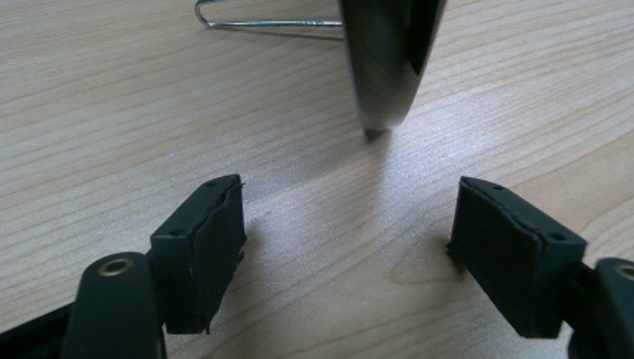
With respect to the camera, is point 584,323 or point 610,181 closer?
point 584,323

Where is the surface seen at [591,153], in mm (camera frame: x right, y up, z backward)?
(103, 10, -123)

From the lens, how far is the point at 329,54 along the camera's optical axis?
5.84 inches

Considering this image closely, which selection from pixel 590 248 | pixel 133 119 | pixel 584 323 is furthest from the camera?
pixel 133 119

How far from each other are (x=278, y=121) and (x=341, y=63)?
42 millimetres

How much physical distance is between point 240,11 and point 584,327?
17.4 cm

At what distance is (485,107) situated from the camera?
134 mm

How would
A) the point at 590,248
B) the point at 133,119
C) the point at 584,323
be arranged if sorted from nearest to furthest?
the point at 584,323 → the point at 590,248 → the point at 133,119

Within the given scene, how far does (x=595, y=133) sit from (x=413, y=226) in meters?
0.085

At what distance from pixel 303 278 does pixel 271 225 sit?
2.0 centimetres

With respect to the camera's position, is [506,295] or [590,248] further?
[590,248]

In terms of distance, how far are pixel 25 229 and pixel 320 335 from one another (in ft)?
0.331

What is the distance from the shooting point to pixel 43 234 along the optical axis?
0.107 meters

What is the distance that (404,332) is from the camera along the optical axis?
0.094m

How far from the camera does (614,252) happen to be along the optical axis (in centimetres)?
10.5

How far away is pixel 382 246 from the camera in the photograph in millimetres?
106

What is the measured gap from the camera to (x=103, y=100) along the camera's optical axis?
0.134m

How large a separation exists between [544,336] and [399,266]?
4.1cm

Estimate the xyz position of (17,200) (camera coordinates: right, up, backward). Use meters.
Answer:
(-0.102, -0.007, -0.112)

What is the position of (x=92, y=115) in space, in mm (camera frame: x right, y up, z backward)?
(-89, 25, -130)

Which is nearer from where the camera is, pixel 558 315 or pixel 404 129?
pixel 558 315

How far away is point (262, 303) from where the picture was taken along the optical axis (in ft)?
0.319

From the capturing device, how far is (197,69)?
0.143m
